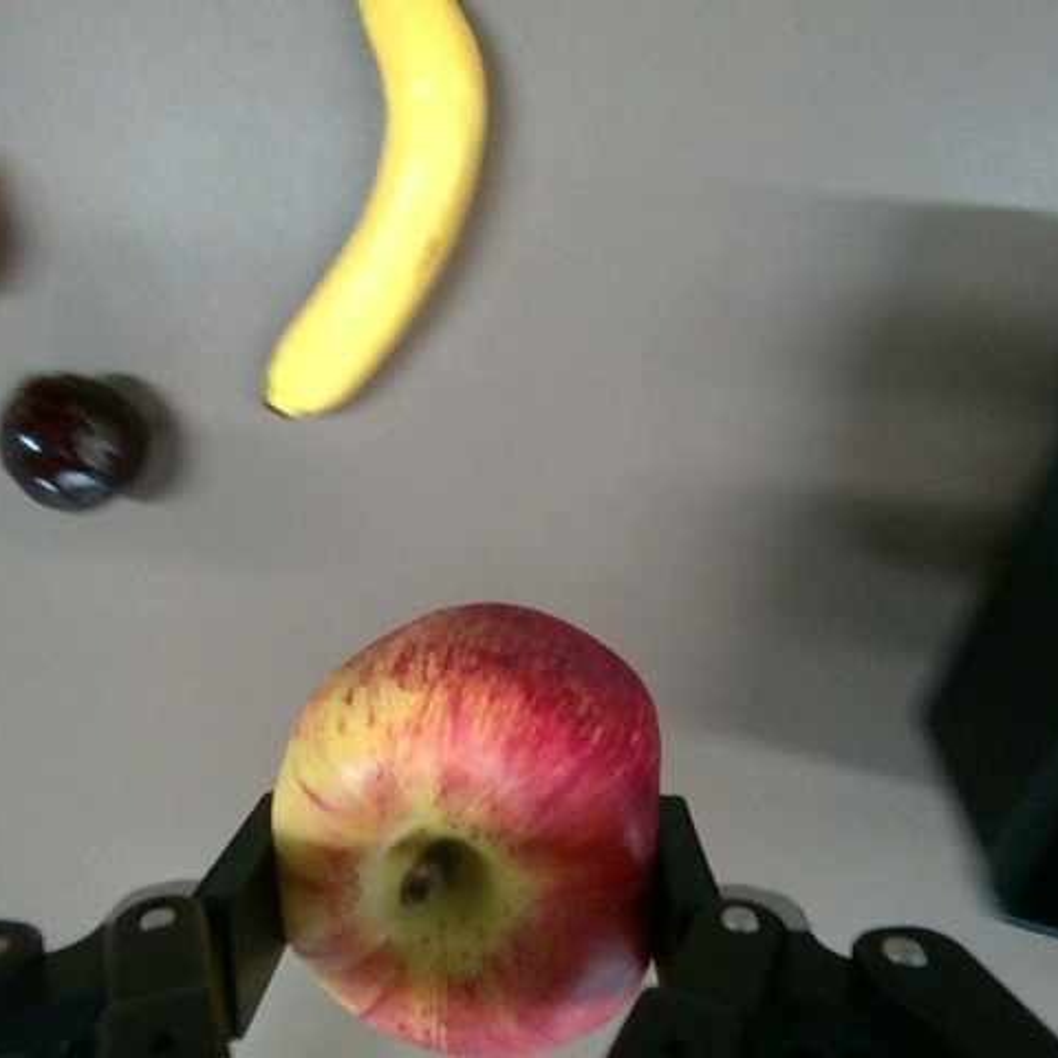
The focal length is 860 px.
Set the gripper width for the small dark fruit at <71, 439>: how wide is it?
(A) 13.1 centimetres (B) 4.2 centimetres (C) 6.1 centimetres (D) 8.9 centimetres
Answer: (C) 6.1 centimetres
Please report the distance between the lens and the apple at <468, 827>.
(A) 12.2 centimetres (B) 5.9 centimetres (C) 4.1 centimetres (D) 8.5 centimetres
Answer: (A) 12.2 centimetres
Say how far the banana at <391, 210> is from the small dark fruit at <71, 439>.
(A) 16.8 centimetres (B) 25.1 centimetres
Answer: (A) 16.8 centimetres
